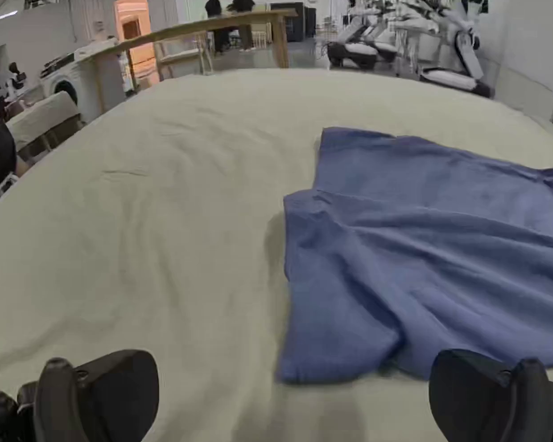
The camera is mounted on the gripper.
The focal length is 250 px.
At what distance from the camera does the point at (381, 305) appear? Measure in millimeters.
156 millimeters

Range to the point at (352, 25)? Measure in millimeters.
2662 millimeters

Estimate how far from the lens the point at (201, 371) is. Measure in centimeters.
14.1 centimeters

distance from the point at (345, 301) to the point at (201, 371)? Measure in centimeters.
10.8 centimeters

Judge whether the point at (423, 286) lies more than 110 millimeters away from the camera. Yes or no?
Yes

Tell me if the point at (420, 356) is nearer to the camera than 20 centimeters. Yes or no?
Yes

